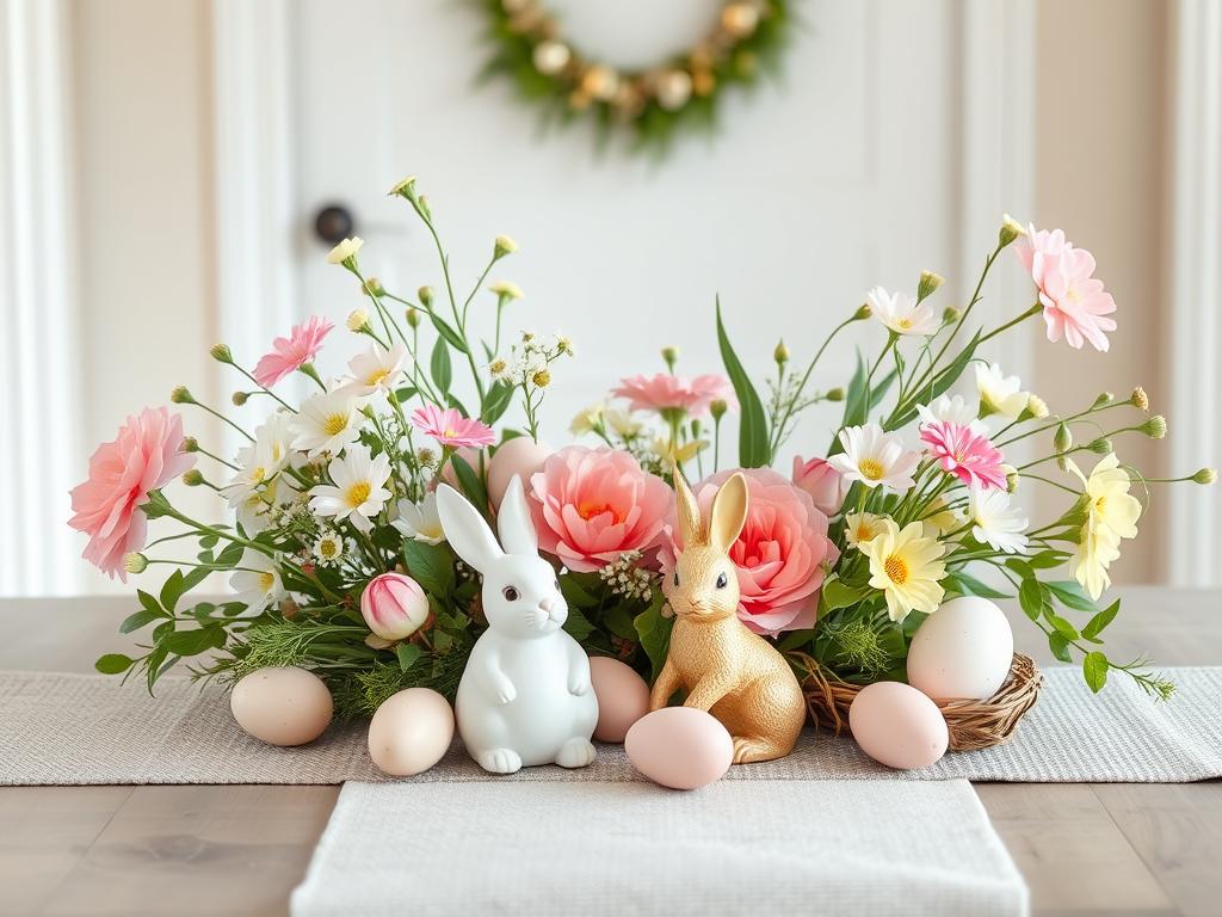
| depth at the point at <1059, 734> | 47.0 in |
| measured depth of the pink carnation located at <128, 487> | 45.8 in |
| straight-line distance the white ceramic bunny figurine located at <518, 646> to the decorative egg located at <282, 706> | 5.8 in |
| depth of the cream colored egg located at <962, 651> | 45.1 in |
| direct distance the floral centerpiece arrangement located at <610, 487>–the gold bunny figurine located at <722, 638> | 4.4 in |
